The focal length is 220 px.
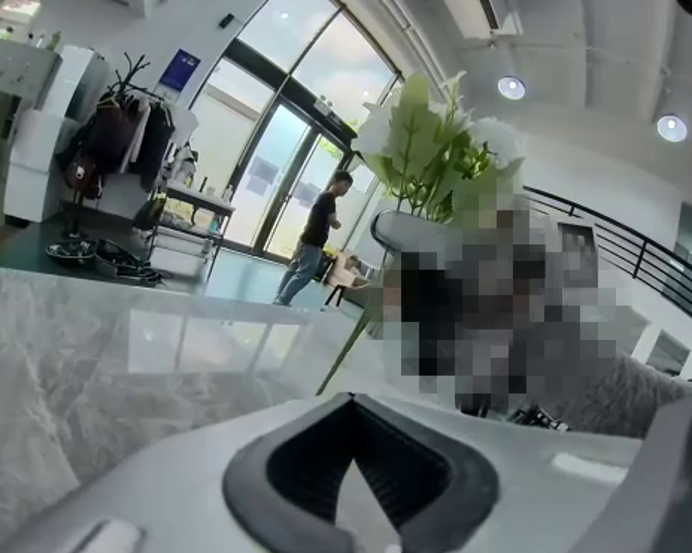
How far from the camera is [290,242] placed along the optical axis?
3852 millimetres

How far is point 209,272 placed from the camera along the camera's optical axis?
86.64 inches

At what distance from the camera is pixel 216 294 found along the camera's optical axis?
1.997 meters

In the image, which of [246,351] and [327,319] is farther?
[327,319]

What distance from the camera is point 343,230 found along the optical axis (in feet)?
14.458

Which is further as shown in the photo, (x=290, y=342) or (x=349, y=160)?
(x=349, y=160)

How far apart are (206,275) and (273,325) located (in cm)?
212.9

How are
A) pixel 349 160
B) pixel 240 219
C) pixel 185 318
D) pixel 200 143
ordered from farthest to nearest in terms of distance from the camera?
1. pixel 349 160
2. pixel 240 219
3. pixel 200 143
4. pixel 185 318

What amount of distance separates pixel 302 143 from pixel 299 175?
1.616 feet

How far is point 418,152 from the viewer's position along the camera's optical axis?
14.3 centimetres

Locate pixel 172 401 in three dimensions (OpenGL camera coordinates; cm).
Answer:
(-23.4, -16.6, -23.5)

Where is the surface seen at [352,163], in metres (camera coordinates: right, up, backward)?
(0.118, 2.073, -3.881)

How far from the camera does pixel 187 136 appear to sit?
1.954 m

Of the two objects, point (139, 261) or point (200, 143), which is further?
point (200, 143)

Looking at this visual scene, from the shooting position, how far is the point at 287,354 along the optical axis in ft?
1.575

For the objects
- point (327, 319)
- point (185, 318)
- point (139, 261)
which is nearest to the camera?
point (185, 318)

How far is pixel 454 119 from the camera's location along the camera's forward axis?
131 mm

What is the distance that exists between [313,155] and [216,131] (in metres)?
1.513

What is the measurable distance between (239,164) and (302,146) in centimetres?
101.2

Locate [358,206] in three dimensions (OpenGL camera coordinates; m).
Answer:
(0.251, 1.406, -4.406)

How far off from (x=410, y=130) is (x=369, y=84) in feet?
15.185

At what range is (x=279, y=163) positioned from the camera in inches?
124.36

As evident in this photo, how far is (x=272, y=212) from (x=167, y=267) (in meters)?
1.861
